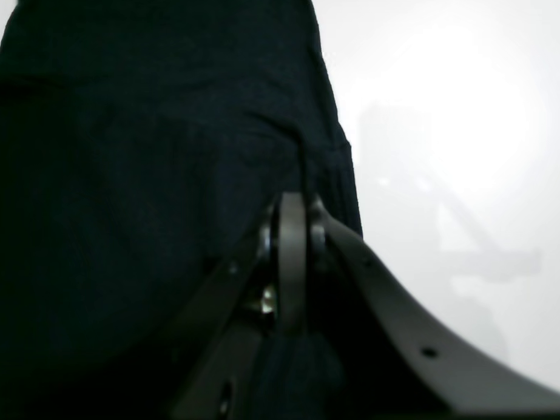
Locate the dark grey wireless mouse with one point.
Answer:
Dark grey wireless mouse not visible
Find the cloth. Give the pixel, then the depth in m.
Answer:
column 90, row 206, 0.187 m
